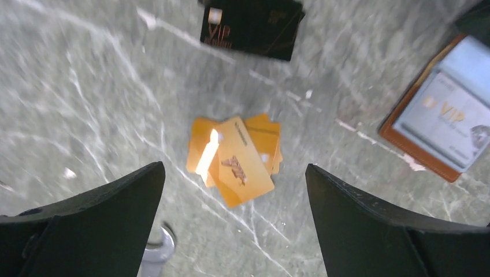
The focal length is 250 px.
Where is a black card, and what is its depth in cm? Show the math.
Position in the image: (251, 26)
Edge pixels: (204, 13), (296, 31)
Size in pixels = √((296 − 204)² + (31 − 13)²) = 94 px
True size ≈ 8.5 cm
Distance from the camera = focal length × true size ÷ size in pixels = 250 × 8.5 ÷ 94 = 22.6 cm
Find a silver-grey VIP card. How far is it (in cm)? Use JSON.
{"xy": [444, 118], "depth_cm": 23.7}
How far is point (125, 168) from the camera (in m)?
0.26
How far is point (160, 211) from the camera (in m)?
0.27
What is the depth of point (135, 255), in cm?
11.3
